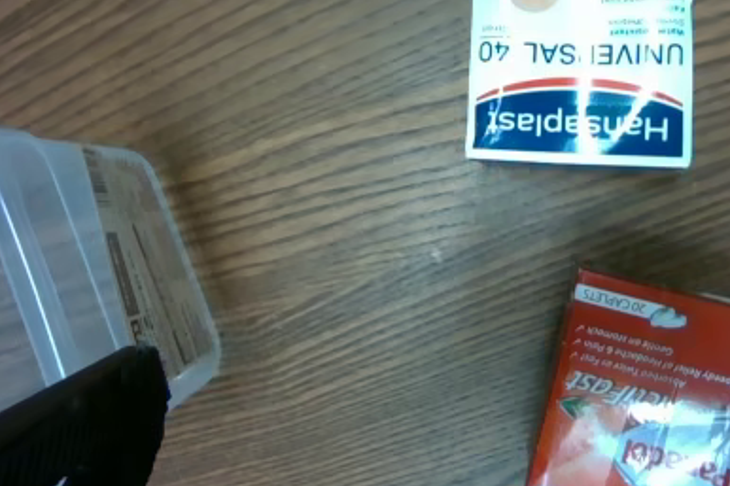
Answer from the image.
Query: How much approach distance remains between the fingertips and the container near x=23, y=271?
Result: approx. 7.6 centimetres
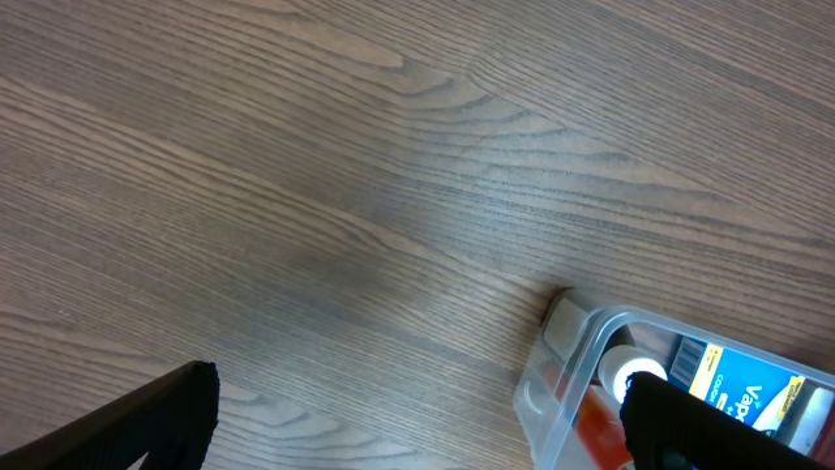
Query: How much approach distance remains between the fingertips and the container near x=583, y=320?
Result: approx. 14.4 centimetres
